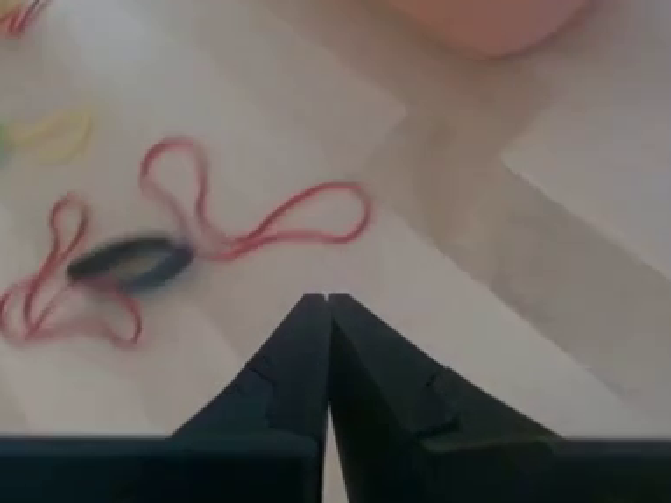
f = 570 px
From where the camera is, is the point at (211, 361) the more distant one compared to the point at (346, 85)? No.
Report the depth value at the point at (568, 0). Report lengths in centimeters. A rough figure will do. 25
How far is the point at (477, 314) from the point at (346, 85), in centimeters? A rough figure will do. 13
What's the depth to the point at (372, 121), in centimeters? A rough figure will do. 28
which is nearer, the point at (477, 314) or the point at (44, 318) point at (477, 314)
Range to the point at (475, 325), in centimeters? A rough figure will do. 23
